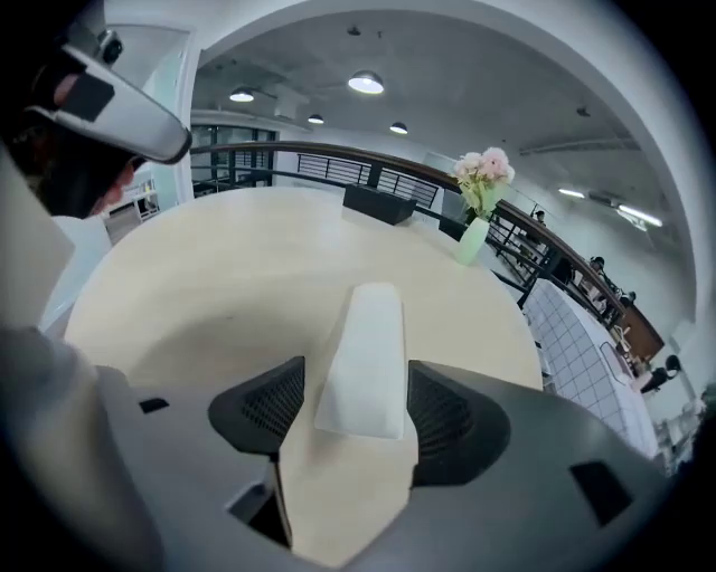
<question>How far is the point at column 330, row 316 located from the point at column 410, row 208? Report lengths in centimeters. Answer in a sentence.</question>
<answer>A straight line from the point at column 330, row 316 to the point at column 410, row 208 would be 56.5 centimetres long.</answer>
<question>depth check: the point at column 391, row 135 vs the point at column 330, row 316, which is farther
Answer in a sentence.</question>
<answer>Comparing the point at column 391, row 135 with the point at column 330, row 316, the object at greater depth is the point at column 391, row 135.</answer>
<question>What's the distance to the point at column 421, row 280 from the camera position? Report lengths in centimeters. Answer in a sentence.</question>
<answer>The photo places the point at column 421, row 280 at a depth of 29.4 centimetres.</answer>
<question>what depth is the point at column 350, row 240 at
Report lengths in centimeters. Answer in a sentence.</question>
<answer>Looking through the camera, the point at column 350, row 240 is about 35.7 centimetres away.</answer>
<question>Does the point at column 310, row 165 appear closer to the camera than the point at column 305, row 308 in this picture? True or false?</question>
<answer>false</answer>
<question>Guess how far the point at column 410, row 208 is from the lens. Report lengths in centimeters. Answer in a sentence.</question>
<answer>From where the picture was taken, the point at column 410, row 208 is about 59.3 centimetres away.</answer>
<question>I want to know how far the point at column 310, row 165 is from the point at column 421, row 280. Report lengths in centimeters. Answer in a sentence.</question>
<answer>Taking depth into account, the point at column 310, row 165 and the point at column 421, row 280 are 682.4 centimetres apart.</answer>
